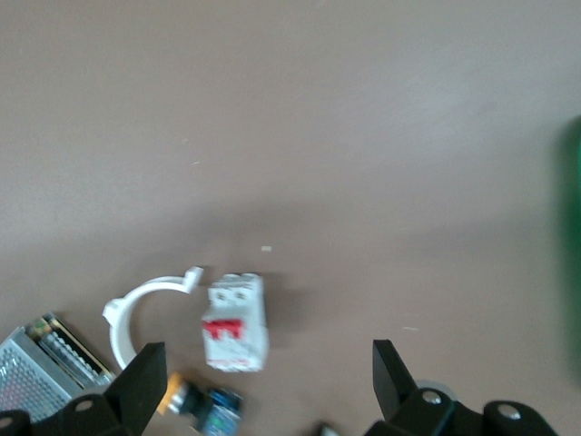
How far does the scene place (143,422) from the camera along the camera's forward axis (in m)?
0.126

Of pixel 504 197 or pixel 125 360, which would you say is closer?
pixel 504 197

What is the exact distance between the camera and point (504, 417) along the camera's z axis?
0.305ft

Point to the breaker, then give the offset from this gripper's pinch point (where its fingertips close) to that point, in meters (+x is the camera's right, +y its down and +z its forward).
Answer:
[237, 321], offset (-0.034, 0.022, 0.119)

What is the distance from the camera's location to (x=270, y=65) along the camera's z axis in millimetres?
316

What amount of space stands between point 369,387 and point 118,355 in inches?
10.00

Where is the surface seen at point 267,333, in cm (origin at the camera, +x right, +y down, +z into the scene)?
(-2.5, 11.5, 35.3)

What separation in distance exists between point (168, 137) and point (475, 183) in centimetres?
28.7

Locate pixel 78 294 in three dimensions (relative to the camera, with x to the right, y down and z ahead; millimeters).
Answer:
(-225, 79, 367)

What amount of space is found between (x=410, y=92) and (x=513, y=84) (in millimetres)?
86

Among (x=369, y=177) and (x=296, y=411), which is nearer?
(x=369, y=177)

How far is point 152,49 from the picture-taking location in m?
0.324

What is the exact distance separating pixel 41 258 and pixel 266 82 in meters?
0.295

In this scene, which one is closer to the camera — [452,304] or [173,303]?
[452,304]

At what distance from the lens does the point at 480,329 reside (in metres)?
0.332

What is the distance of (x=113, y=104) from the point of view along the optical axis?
334mm

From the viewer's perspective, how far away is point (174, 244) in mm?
349

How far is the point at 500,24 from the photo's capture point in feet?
0.963
